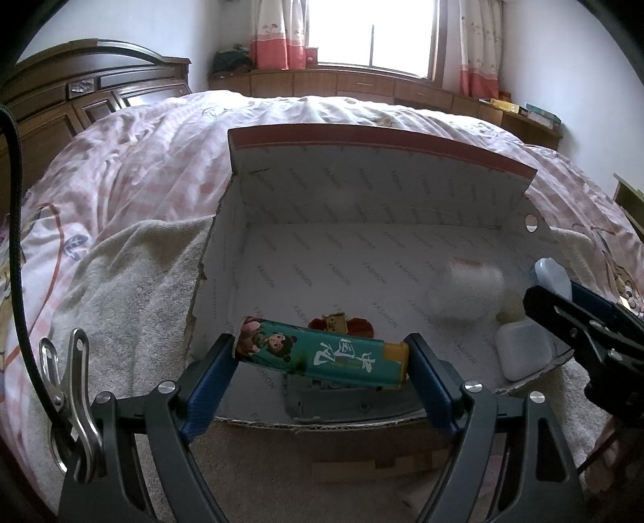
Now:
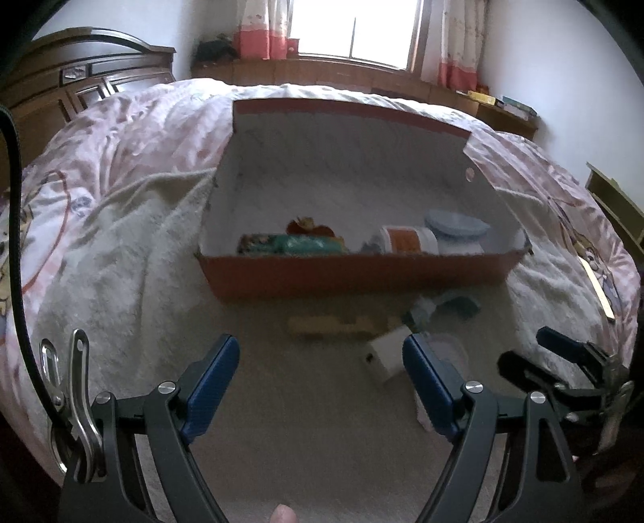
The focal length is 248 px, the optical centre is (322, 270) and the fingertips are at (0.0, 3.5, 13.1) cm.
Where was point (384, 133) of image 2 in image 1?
[431, 171]
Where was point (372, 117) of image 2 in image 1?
[418, 151]
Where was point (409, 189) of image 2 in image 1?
[461, 243]
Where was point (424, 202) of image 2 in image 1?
[480, 263]
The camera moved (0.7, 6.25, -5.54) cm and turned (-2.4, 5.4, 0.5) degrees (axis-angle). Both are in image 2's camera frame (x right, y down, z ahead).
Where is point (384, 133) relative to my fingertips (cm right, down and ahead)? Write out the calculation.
Match in image 1: (431, 171)
Lens distortion: too large to triangulate
Estimated depth ≈ 23.9 cm
Right of the camera ≈ 6.8 cm
Down from the camera ≈ -15.2 cm
Offset = (right, down, depth) - fingertips = (6.8, -15.2, 23.9) - (0.0, 3.5, 13.1) = (6.8, -18.7, 10.8) cm
Between the fingers? no
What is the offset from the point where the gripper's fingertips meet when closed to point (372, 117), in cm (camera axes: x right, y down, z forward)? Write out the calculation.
Match in image 1: (418, 151)
Lens distortion: too large to triangulate
Estimated depth ≈ 22.2 cm
Right of the camera ≈ 5.2 cm
Down from the camera ≈ -16.2 cm
Offset = (right, down, depth) - fingertips = (5.2, -16.2, 22.2) - (0.0, 3.5, 13.1) = (5.2, -19.7, 9.1) cm
Between the fingers? no
